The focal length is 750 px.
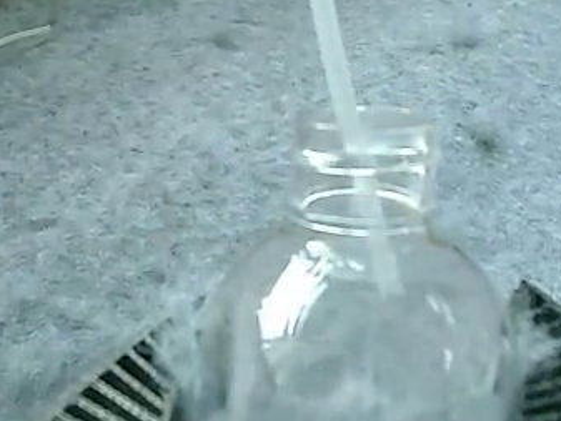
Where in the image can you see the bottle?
[348, 380]

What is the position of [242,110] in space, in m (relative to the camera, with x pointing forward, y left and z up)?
(0.373, 0.019, 0.050)

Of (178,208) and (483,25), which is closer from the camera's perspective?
(178,208)

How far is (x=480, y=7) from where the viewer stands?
19.80 inches

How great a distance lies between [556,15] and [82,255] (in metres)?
0.371

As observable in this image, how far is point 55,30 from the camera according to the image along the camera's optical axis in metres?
0.412

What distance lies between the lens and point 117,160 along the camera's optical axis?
331 mm

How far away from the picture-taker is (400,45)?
1.467 ft

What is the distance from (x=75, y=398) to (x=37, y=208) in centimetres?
20.7

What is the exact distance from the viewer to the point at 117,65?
15.44 inches

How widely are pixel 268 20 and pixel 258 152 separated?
135 millimetres

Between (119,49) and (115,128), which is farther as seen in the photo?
(119,49)

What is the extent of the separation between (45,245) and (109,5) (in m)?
0.205

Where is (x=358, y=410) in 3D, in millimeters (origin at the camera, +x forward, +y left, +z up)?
(115, -12, -30)

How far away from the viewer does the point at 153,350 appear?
12.1cm

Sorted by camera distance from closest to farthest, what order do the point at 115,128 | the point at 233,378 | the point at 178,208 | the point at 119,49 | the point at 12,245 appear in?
the point at 233,378 < the point at 12,245 < the point at 178,208 < the point at 115,128 < the point at 119,49

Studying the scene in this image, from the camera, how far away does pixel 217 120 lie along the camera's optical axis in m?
0.364

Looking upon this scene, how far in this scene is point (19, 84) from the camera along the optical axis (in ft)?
1.207
